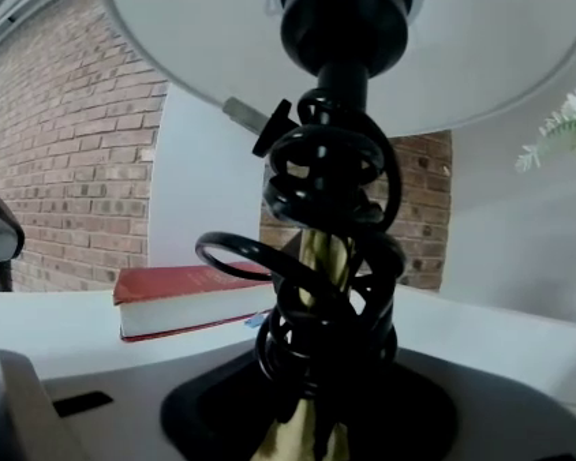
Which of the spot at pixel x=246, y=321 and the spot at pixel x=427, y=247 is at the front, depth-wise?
The spot at pixel x=246, y=321
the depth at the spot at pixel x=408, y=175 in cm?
Around 59.1 centimeters
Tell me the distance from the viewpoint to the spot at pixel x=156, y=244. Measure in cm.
Around 35.9 centimeters
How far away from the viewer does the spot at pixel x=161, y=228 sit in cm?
Around 36.3 centimeters
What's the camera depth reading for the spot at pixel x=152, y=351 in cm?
Around 18.5 centimeters
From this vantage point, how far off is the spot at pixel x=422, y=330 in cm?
Around 18.3 centimeters
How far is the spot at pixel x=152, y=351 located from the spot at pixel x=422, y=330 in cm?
Around 29.5 centimeters
